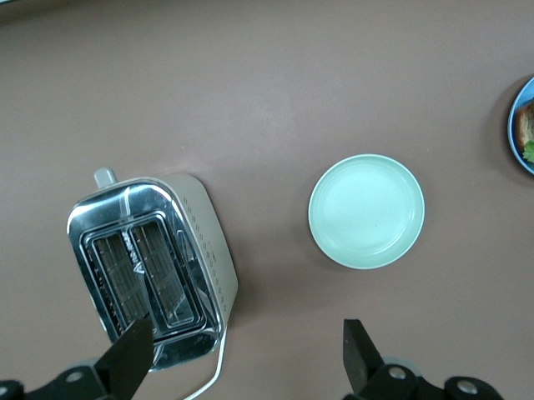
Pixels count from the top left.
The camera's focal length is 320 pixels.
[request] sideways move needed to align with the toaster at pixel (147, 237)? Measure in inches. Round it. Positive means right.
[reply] -6
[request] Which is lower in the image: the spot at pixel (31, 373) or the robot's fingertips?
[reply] the spot at pixel (31, 373)
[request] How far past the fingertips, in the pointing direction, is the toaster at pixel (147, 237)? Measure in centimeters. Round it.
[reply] 25
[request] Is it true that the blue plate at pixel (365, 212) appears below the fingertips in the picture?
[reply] no
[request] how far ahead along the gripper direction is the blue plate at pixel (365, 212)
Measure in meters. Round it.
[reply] 0.41
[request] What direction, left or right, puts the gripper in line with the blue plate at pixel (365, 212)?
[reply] right
